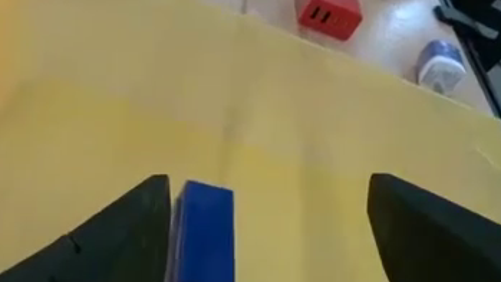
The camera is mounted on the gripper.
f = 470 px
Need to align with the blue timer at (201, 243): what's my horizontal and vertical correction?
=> 16mm to the left, 21mm down
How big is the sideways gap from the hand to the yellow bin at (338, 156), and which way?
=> 51mm to the right
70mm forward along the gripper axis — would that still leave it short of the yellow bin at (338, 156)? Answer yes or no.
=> Yes
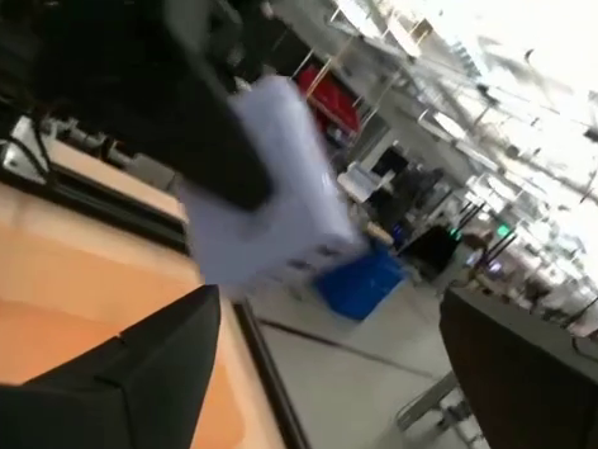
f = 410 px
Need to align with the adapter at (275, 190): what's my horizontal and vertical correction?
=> 14mm to the left, 24mm up
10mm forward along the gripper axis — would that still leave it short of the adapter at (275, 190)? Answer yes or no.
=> Yes
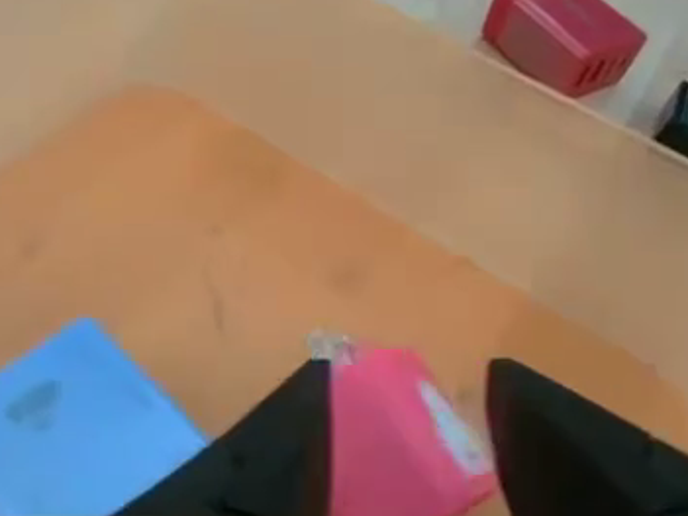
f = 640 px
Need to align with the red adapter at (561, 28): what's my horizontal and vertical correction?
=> 80mm to the right, 60mm up
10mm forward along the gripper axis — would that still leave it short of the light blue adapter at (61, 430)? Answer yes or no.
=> Yes
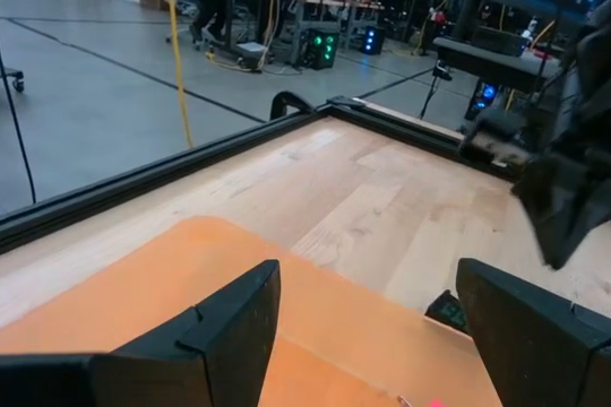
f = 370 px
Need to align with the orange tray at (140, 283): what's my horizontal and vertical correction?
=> 155mm to the left, 90mm down
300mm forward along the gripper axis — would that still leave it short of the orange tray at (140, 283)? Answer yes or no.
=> No
